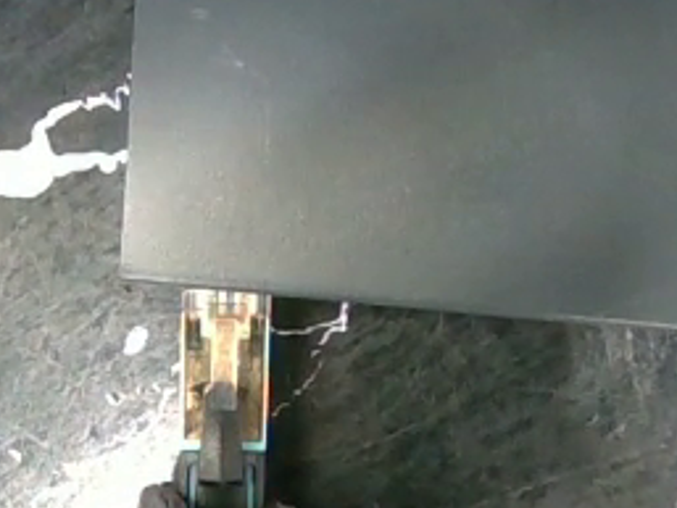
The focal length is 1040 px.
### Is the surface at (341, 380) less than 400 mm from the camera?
yep

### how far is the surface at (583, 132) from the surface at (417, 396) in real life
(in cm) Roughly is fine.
5 cm

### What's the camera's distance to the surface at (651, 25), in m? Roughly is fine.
0.12 m

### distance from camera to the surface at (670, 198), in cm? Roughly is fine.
12 cm

